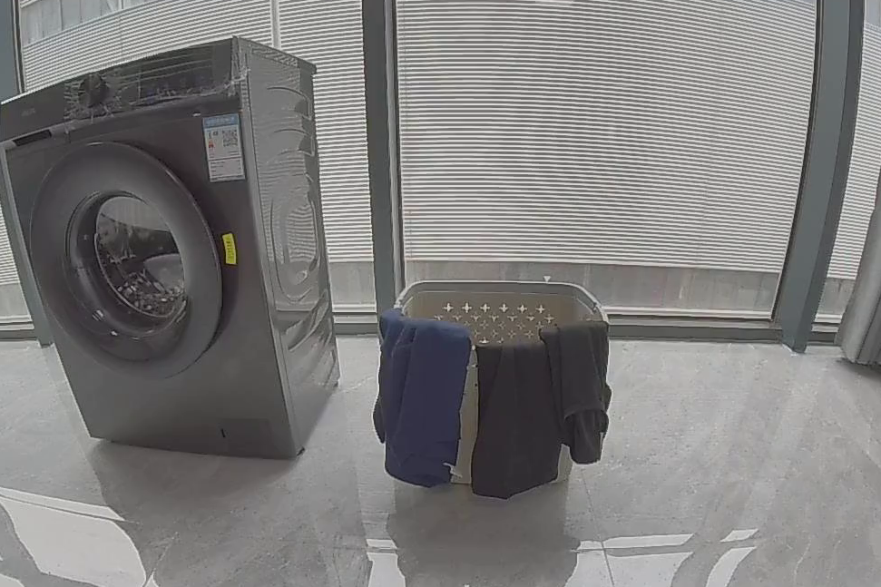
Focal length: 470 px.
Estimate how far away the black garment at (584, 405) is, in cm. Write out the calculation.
Actual size ≈ 22.7 cm
Edges: (572, 325), (593, 461)
Apparent size = √((593 − 572)² + (461 − 325)²) = 138 px
Depth = focal length × actual size ÷ apparent size = 470 × 22.7 ÷ 138 = 77.3 cm
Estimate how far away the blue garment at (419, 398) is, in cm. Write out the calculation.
Actual size ≈ 14.1 cm
Edges: (378, 393), (460, 404)
Apparent size = √((460 − 378)² + (404 − 393)²) = 83 px
Depth = focal length × actual size ÷ apparent size = 470 × 14.1 ÷ 83 = 79.8 cm
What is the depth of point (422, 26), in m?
1.238
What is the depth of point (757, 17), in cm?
112.3
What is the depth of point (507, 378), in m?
0.769
